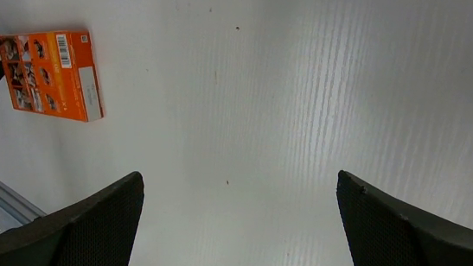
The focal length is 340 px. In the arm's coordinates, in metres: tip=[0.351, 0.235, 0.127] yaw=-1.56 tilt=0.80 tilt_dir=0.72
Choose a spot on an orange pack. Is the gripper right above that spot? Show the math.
Orange pack: pixel (48, 66)
Spot straight below the gripper: (329, 122)
Gap right in the picture ~ -0.319 m
Gap up in the picture ~ 0.026 m
Picture right, in the arm's axes = (cos(yaw), sin(yaw)) = (cos(-1.56), sin(-1.56)) = (0.011, -1.000)
Picture up, in the arm's axes = (-sin(yaw), cos(yaw)) = (1.000, 0.011)
Move = gap right * picture right + gap up * picture up = -0.319 * (0.011, -1.000) + 0.026 * (1.000, 0.011) = (0.022, 0.319) m
Target = tip + move = (0.351, 0.235) + (0.022, 0.319) = (0.373, 0.554) m
Length of the move = sqrt(0.022**2 + 0.319**2) = 0.320 m
Lined up (within 0.02 m)? 0.320 >= 0.02, so no
